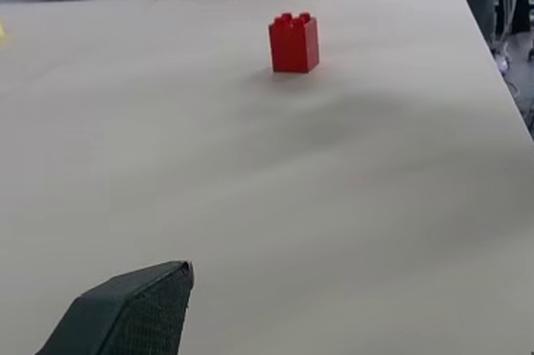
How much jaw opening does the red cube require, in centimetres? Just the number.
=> 3.9
